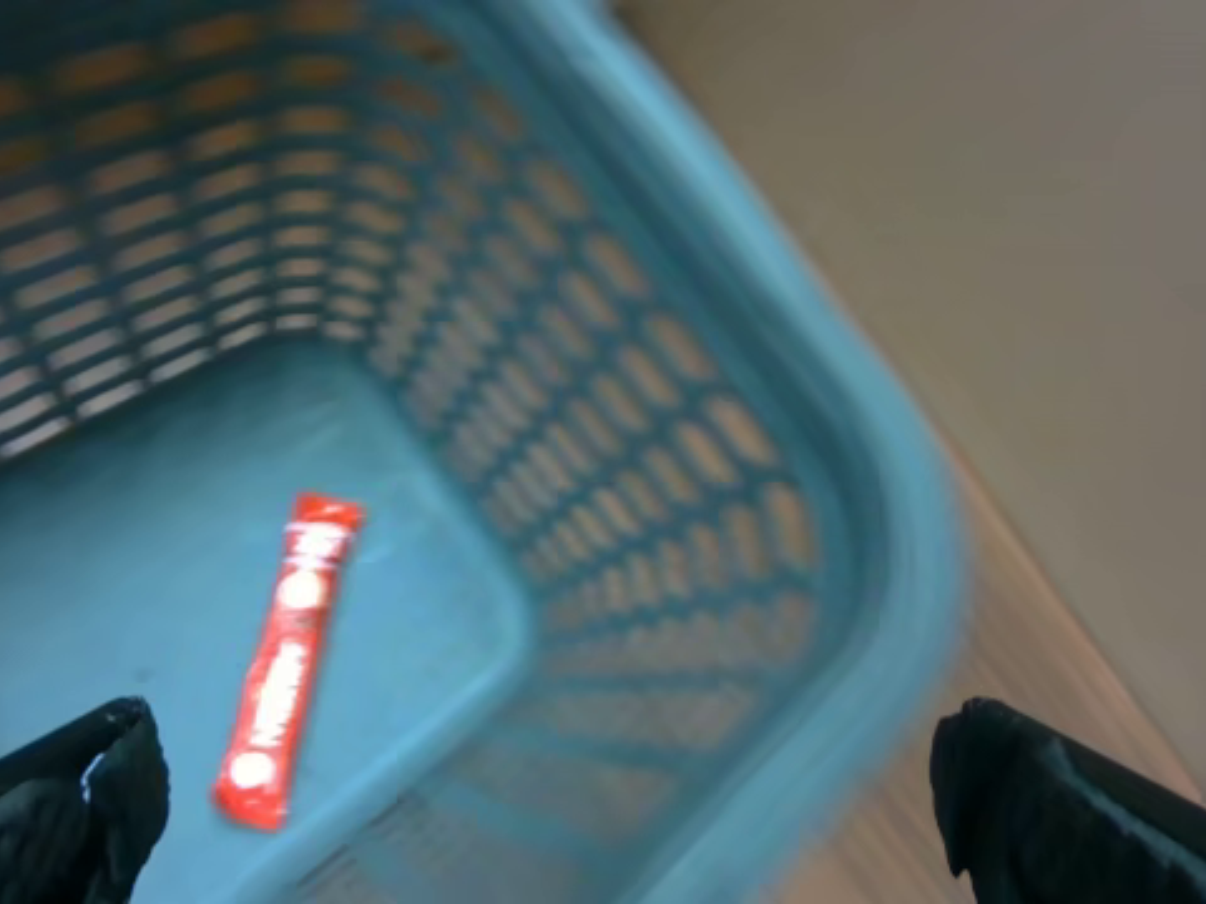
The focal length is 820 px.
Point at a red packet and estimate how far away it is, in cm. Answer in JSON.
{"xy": [252, 779], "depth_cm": 36.6}
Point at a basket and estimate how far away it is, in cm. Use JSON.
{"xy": [214, 254], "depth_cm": 35.0}
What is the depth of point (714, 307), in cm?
23.7
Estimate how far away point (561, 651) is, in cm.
40.6
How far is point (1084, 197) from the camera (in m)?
0.476
